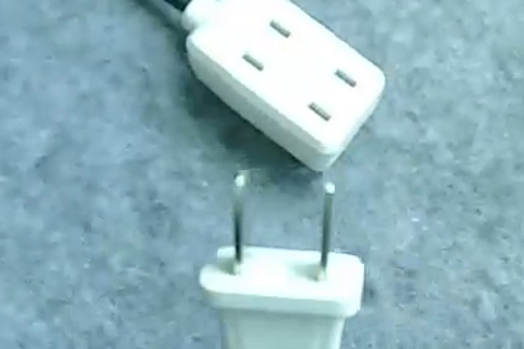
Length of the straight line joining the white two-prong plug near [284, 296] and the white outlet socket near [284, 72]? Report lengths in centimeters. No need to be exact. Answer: 8 centimeters
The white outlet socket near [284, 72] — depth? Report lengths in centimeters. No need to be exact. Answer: Its depth is about 17 centimeters.
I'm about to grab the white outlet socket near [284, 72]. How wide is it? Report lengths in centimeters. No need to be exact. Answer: I'd say 3 centimeters.
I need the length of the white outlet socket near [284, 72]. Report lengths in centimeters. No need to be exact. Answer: I'd put the white outlet socket near [284, 72] at 6 centimeters.
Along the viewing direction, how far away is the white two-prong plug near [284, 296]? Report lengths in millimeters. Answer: Depth: 110 millimeters.
